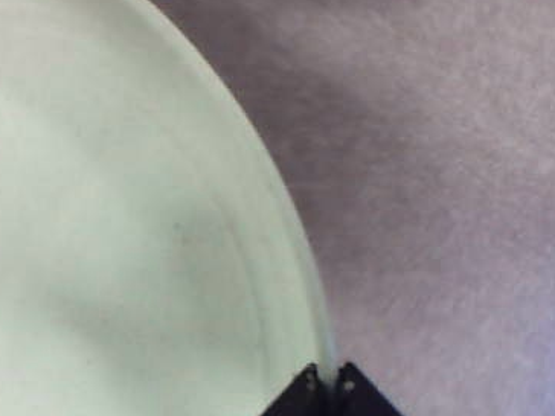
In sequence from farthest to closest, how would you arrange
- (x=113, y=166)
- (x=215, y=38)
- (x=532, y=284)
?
(x=215, y=38)
(x=532, y=284)
(x=113, y=166)

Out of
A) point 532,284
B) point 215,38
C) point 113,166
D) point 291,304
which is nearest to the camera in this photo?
point 291,304

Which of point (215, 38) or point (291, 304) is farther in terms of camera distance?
point (215, 38)

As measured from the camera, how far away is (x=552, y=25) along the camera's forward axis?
22.3cm

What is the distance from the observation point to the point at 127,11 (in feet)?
0.48

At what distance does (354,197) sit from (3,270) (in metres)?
0.11

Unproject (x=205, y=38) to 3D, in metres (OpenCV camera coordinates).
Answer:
(-0.024, -0.057, 0.241)

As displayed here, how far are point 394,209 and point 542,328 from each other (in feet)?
0.20

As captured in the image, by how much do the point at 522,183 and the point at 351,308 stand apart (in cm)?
6.8

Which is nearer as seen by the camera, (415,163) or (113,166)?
(113,166)

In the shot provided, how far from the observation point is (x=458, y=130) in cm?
22.4

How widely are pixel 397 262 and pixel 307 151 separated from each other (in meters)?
0.05

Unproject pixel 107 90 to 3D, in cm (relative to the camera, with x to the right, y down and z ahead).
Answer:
(-3.8, -2.6, 16.0)

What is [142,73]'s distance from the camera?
0.15m

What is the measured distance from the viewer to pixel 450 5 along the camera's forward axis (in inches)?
9.01

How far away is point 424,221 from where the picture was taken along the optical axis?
22.2cm

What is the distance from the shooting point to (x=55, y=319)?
0.610ft

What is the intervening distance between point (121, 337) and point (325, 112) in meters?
0.10

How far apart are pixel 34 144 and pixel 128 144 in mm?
29

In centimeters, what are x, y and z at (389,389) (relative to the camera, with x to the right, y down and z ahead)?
(3.6, 5.9, 22.1)

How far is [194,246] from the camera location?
161 millimetres

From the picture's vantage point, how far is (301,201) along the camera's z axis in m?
0.23

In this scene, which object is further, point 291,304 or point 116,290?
point 116,290
